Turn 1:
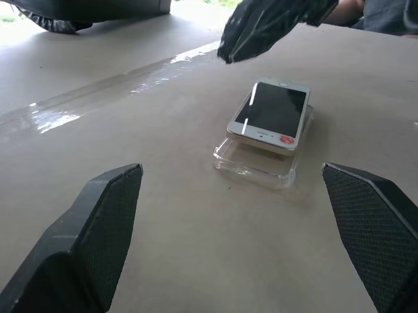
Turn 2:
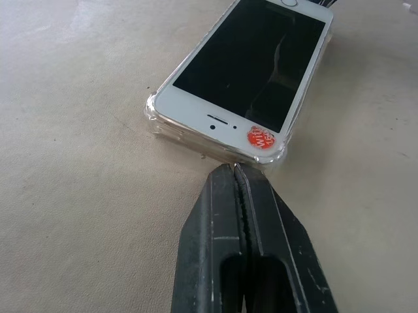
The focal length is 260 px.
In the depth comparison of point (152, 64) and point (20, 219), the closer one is point (20, 219).
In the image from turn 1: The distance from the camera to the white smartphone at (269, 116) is 22.4 centimeters.
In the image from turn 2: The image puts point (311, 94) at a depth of 13.6 centimeters.
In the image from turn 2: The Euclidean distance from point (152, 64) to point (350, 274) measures 13.0 centimeters.
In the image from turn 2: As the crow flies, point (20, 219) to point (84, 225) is 2.2 centimeters.
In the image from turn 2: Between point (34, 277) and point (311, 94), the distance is 14.2 centimeters.
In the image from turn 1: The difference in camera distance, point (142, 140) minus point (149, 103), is -5.0 centimeters.
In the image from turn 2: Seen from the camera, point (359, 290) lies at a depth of 8.4 centimeters.
